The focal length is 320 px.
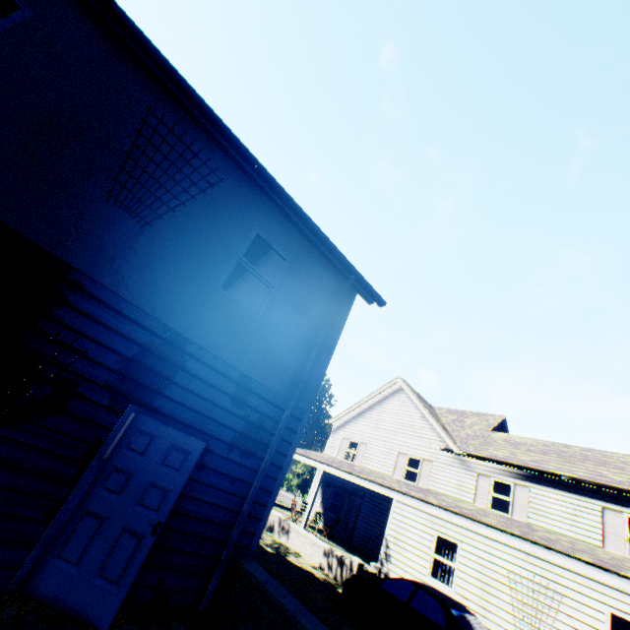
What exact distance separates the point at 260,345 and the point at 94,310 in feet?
8.90

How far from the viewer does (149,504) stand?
165 inches

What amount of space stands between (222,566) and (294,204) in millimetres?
6537

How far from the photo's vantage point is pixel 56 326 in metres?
4.07

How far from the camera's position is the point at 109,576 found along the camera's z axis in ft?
12.6

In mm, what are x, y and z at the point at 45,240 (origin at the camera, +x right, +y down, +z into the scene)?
(-3482, -961, 4074)

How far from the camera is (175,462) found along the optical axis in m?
4.44

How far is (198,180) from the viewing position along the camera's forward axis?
550 centimetres

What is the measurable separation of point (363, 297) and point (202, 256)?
427cm

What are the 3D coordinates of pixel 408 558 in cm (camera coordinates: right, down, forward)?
(372, 974, 1259)

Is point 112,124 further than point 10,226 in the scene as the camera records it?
Yes

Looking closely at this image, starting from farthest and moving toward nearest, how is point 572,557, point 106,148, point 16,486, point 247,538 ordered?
point 572,557 > point 247,538 > point 106,148 > point 16,486

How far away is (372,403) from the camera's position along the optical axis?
2455 cm

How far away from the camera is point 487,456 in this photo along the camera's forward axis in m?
17.1

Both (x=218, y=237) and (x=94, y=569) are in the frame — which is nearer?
(x=94, y=569)

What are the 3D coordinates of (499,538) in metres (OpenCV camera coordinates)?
(6.49, 7.87, 11.07)

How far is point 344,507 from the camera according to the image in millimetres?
21062

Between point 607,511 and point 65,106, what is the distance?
21.2m

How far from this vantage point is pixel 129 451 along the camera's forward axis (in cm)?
440

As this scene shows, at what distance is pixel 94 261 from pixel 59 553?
146 inches

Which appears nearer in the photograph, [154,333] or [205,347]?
[154,333]

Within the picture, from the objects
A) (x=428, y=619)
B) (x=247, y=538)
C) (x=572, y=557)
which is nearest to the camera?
(x=247, y=538)

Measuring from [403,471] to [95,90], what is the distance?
72.0 feet
